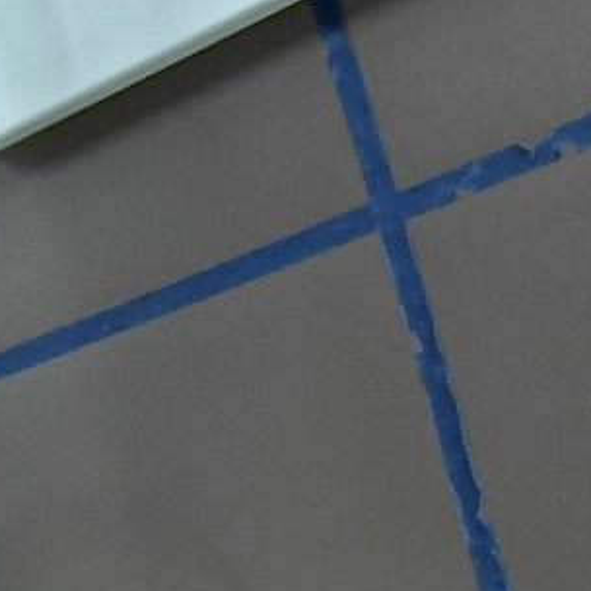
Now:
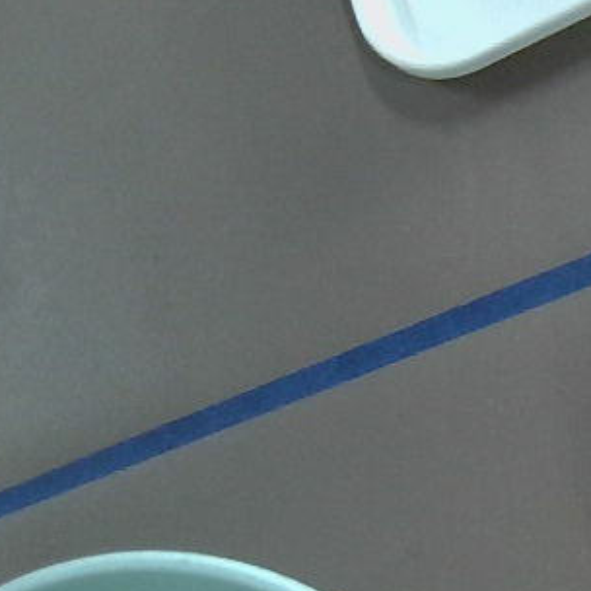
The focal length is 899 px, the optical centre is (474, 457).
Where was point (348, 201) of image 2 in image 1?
out of view
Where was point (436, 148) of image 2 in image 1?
out of view
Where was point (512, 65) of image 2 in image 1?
[43, 142]
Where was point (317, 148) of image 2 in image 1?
out of view
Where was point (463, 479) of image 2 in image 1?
[2, 500]
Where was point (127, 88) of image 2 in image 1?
out of view
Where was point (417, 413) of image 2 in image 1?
out of view
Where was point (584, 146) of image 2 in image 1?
[94, 220]
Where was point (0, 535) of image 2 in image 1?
out of view
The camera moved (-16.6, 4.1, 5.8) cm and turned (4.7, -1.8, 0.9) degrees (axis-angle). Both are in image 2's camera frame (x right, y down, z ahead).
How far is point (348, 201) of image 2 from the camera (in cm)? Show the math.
Same point in image 1: out of view, so can't triangulate
Depth ≈ 31.0 cm
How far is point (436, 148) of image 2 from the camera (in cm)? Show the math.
Same point in image 1: out of view, so can't triangulate
Depth ≈ 30.2 cm
